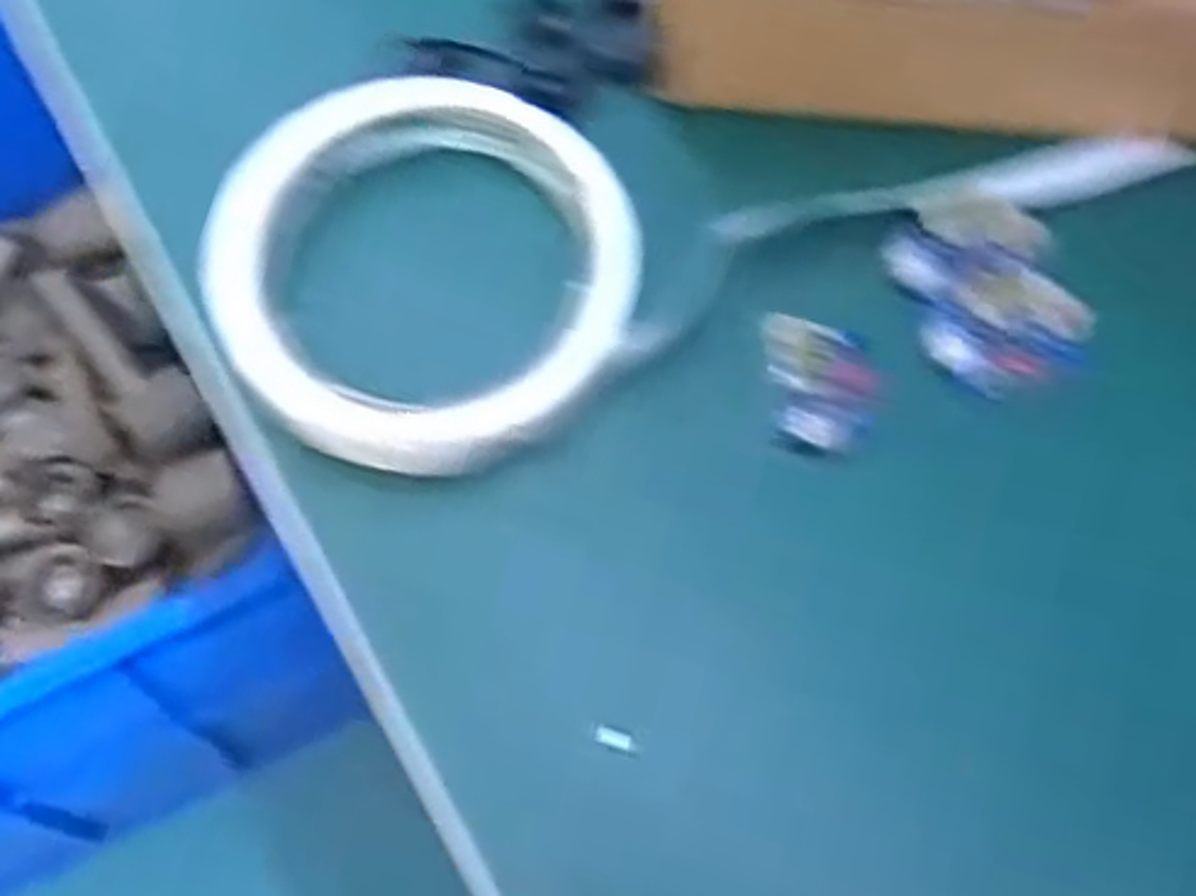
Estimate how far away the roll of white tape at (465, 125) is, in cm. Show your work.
Edge pixels: (196, 276), (642, 276)
Physical size ≈ 10.1 cm
Size in pixels = 642 - 196 = 446 px
Focal length ≈ 1370 px
Depth = focal length * physical size / size in pixels = 1370 * 10.1 / 446 = 31.0 cm
